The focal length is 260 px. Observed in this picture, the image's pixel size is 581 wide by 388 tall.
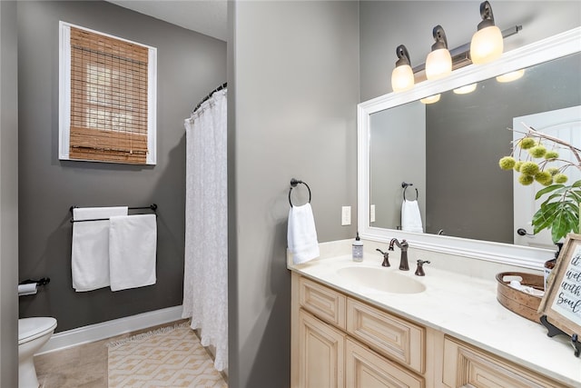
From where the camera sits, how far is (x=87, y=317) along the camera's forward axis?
7.23 feet

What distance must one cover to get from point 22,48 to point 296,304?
2724mm

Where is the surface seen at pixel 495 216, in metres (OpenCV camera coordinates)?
(0.96, 0.11, 1.21)

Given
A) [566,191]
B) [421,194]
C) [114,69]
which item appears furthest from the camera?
[114,69]

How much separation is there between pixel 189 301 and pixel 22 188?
60.7 inches

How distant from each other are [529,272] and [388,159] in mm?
896

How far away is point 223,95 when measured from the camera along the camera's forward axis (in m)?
1.67

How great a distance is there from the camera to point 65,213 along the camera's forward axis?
6.97ft

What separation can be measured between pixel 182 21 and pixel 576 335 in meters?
3.31

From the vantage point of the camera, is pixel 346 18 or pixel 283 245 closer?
pixel 283 245

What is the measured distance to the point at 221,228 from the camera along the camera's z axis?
1688mm

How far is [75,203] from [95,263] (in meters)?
0.53

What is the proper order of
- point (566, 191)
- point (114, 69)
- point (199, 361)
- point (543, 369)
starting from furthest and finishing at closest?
1. point (114, 69)
2. point (199, 361)
3. point (566, 191)
4. point (543, 369)

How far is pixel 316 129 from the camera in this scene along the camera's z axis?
162 cm

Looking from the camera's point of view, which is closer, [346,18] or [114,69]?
[346,18]

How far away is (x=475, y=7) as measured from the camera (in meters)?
1.23

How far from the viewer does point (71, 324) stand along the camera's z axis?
2.13 meters

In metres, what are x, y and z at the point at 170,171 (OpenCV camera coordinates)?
(-1.20, -0.23, 2.58)

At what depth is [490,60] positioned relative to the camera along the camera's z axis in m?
1.13

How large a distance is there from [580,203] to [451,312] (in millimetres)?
513

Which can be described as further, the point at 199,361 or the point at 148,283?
the point at 148,283

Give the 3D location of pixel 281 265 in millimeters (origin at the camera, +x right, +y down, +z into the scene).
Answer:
(-50, 413, 1485)

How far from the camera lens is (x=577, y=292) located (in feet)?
2.19
